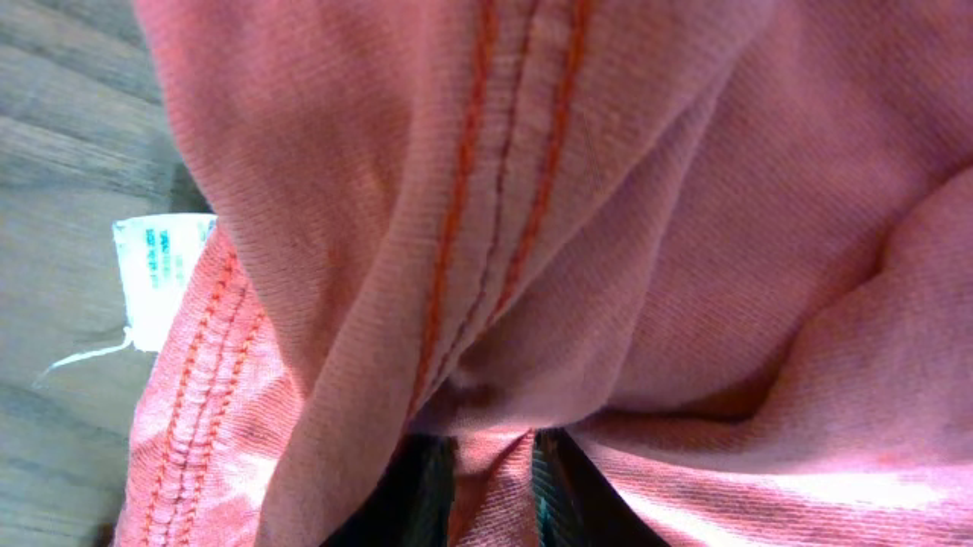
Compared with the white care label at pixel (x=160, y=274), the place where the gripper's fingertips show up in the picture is lower.
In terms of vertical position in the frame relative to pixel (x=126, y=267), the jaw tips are further down.
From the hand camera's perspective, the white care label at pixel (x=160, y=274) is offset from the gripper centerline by 3.7 centimeters up.
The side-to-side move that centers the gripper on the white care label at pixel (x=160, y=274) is 5.3 centimeters left.
